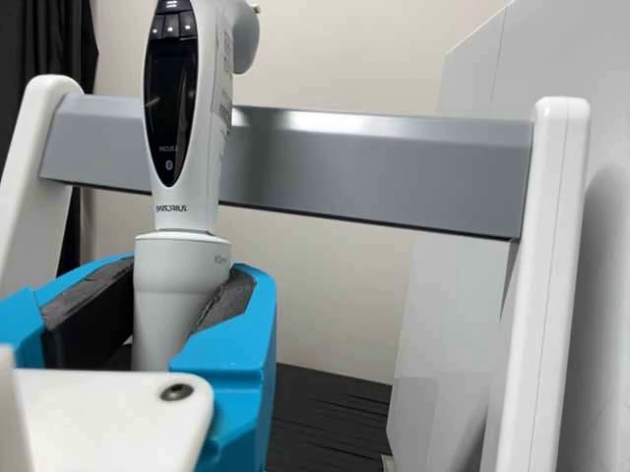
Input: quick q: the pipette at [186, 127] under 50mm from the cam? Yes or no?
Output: no
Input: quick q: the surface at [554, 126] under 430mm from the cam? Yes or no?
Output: yes
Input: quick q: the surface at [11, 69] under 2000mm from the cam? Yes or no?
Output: yes
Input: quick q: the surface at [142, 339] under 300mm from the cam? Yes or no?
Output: yes
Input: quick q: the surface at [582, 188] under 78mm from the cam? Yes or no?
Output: no
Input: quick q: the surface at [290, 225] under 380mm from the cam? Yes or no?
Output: no
